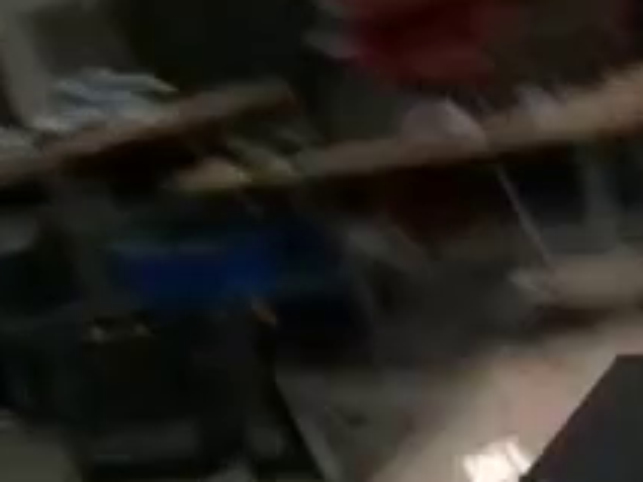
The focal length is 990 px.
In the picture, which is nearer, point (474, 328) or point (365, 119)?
point (474, 328)

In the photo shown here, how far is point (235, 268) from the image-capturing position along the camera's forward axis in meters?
3.537

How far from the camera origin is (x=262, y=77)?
3843mm

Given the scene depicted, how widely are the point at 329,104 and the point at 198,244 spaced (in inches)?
27.02

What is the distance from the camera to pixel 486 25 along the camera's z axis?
3490mm

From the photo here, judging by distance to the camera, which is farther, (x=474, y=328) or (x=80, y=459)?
(x=80, y=459)

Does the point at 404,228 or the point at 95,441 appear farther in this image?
the point at 404,228

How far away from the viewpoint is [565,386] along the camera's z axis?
0.695 meters

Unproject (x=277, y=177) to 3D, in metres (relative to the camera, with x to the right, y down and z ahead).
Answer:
(-0.125, -0.208, 3.340)

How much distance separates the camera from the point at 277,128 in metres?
3.695

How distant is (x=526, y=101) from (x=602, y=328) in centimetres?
228.4

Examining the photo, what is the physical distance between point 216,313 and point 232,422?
33.6cm

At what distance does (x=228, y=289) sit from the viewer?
9.813ft

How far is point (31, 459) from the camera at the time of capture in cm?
368.2

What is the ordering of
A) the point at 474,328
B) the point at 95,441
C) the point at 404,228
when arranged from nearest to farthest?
the point at 474,328, the point at 95,441, the point at 404,228

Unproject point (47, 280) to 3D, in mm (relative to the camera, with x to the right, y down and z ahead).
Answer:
(-941, 140, 3865)

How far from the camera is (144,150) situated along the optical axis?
3.737 metres

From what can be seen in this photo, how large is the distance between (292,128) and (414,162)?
812mm

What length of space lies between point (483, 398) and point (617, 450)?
667mm

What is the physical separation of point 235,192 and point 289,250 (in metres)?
0.275

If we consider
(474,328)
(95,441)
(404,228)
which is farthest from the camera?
(404,228)

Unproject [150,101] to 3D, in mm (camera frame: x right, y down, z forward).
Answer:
(-612, -526, 3962)

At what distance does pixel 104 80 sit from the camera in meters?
4.159
